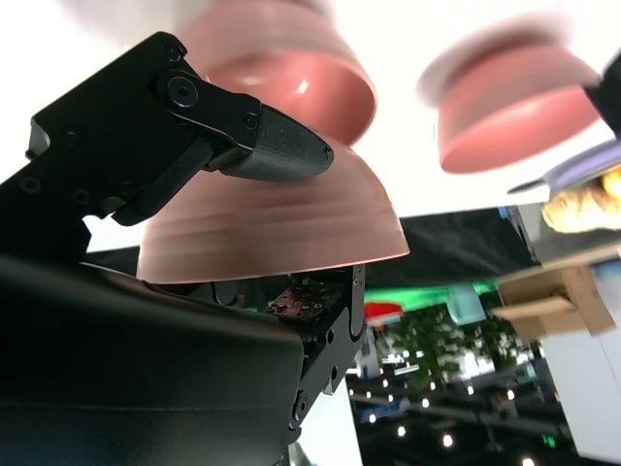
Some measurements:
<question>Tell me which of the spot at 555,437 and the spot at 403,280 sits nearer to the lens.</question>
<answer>The spot at 403,280</answer>
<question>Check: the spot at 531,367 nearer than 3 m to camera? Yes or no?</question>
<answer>No</answer>
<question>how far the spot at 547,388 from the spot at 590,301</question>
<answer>2.58 m</answer>
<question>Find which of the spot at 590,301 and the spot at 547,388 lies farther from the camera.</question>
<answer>The spot at 547,388</answer>
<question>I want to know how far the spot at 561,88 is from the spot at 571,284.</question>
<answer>1.86 m</answer>
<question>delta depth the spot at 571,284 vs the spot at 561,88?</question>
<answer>1.51 m</answer>
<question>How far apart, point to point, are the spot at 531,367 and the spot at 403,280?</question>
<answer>3.85 m</answer>
